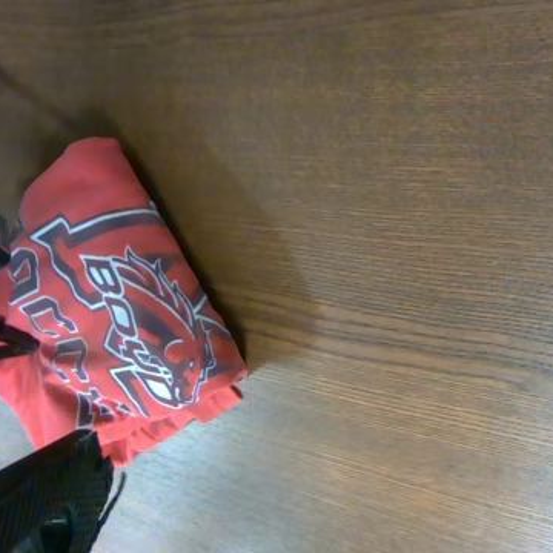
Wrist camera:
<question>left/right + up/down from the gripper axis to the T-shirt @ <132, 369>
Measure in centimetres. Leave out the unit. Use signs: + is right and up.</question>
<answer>-11.6, -9.5</answer>
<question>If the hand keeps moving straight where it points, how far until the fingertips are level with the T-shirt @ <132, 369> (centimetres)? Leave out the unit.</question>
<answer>16.1</answer>
